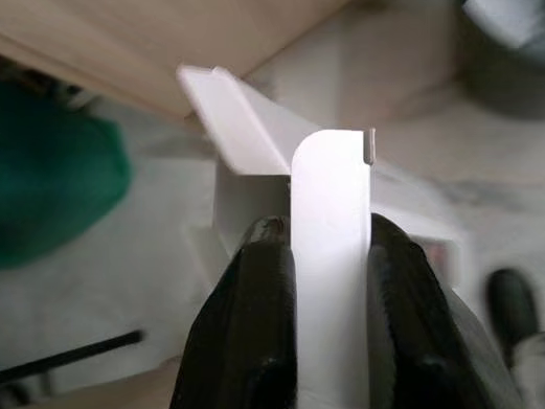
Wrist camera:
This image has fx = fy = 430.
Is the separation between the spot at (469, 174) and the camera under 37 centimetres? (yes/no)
no

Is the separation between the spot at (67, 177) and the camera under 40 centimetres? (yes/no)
no

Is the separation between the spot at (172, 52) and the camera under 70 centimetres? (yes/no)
yes

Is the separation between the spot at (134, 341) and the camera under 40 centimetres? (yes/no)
no

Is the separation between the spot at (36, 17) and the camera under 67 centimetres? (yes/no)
yes

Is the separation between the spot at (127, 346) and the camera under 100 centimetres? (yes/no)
yes

